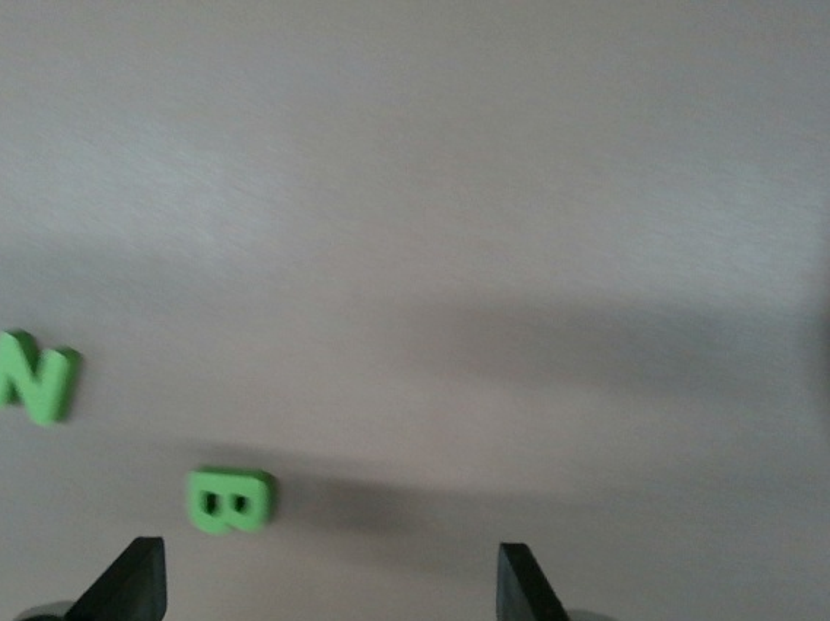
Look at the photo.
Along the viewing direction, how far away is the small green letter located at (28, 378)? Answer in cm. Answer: 21.9 centimetres.
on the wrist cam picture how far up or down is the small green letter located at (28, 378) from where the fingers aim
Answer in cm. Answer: Up 4.9 centimetres.
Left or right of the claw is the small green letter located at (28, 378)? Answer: Left.
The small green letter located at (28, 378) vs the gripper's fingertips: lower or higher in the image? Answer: Higher.
